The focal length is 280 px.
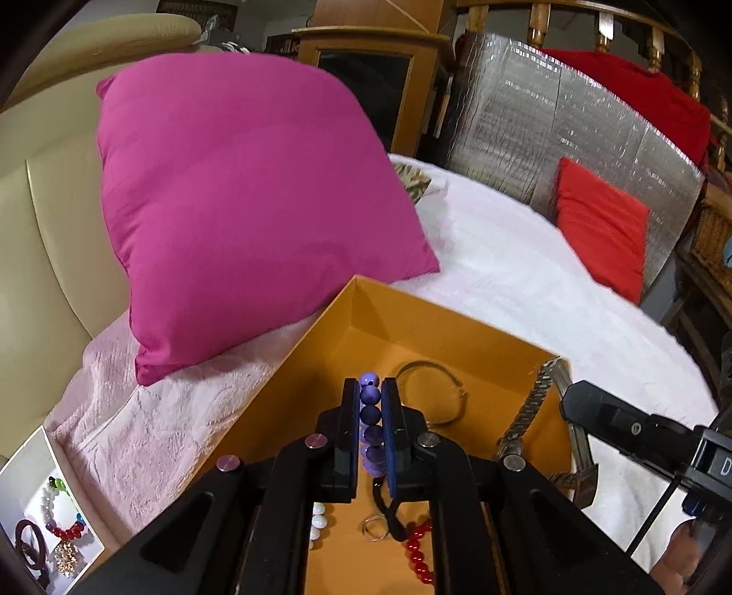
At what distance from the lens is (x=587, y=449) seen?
8.3cm

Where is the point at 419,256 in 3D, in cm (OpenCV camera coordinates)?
(7.2, -7.6, 35.8)

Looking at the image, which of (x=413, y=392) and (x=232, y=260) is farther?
(x=413, y=392)

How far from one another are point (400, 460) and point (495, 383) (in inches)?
7.86

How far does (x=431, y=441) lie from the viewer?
0.074 meters

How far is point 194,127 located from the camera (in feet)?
0.518

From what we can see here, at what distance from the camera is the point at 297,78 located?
22.8cm

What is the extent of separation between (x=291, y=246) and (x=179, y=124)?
0.489 ft

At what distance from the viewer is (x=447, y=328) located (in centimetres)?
22.6

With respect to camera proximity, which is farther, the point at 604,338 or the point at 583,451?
the point at 604,338

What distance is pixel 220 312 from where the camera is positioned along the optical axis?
0.193m

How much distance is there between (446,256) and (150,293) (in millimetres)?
426

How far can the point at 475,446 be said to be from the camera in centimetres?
18.8

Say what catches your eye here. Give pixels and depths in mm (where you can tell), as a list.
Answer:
- orange box [458, 321]: 218 mm
- pink cushion [238, 202]: 181 mm
- black cord [389, 513]
- purple bead bracelet [369, 414]
- metal bangle [435, 394]

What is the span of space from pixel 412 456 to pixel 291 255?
0.181m

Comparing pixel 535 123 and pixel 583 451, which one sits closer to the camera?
pixel 583 451

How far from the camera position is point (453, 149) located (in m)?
0.803

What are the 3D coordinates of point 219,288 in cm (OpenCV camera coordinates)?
(-10.6, -1.8, 18.5)
